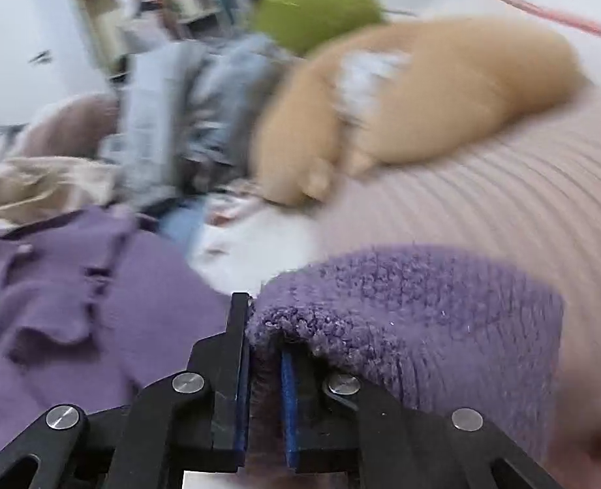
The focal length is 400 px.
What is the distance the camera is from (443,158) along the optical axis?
0.289 meters

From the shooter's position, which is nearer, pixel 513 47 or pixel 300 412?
pixel 300 412

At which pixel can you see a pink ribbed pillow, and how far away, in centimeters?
(560,206), 17.5 centimeters

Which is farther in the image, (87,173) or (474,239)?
(87,173)

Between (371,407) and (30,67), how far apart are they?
3.654 meters

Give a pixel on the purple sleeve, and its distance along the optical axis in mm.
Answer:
[410, 317], 106 mm

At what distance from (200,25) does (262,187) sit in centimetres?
257.3

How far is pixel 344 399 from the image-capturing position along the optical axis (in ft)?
0.256

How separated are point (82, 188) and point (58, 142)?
0.344m

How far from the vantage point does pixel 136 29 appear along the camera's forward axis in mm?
1645

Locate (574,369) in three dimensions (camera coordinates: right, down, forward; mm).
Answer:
(109, 51, 126)

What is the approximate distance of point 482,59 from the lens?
0.955 feet

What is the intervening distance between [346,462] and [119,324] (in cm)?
26.7

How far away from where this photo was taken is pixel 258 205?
47.7 centimetres

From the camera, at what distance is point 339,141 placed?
399mm

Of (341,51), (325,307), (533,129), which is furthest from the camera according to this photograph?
(341,51)

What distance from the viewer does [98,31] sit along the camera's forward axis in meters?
2.406

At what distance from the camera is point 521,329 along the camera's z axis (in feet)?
0.349

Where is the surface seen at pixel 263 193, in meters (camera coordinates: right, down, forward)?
(-0.041, -0.057, 0.450)
